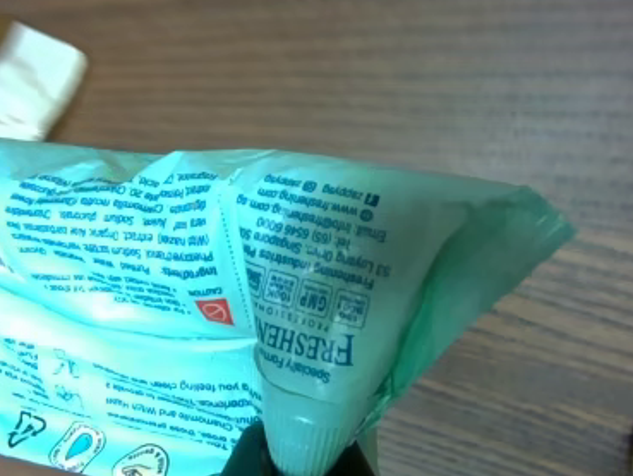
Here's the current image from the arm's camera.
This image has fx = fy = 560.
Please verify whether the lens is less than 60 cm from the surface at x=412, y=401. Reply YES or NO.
YES
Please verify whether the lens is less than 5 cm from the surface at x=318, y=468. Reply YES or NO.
NO
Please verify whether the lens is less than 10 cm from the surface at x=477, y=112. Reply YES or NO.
NO
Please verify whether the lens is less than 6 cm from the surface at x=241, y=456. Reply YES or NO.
NO
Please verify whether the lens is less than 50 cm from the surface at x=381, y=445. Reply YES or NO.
YES
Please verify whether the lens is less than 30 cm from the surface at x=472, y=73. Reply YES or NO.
YES
